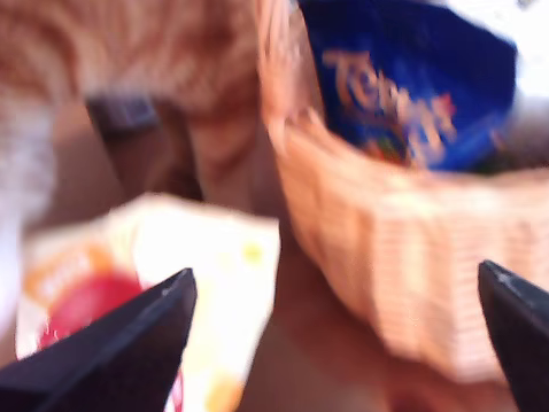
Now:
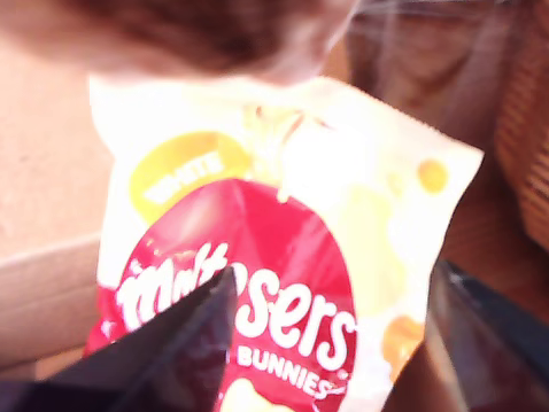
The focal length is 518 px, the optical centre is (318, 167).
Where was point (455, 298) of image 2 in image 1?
on the gripper
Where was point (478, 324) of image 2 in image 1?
on the gripper
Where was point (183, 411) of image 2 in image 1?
on the gripper
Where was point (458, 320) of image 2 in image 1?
on the gripper
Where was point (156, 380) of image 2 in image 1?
on the gripper
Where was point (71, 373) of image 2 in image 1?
on the gripper
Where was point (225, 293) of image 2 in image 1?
on the gripper
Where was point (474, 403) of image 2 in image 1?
on the gripper
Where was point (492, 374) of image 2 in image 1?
on the gripper
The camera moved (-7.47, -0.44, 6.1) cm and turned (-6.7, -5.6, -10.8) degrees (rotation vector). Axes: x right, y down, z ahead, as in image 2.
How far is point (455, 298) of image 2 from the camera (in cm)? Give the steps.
In image 1: it moves with the camera, so can't triangulate
Depth by eye ≈ 11.4 cm
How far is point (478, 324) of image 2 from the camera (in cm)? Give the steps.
In image 1: it moves with the camera, so can't triangulate
Depth by eye ≈ 10.2 cm
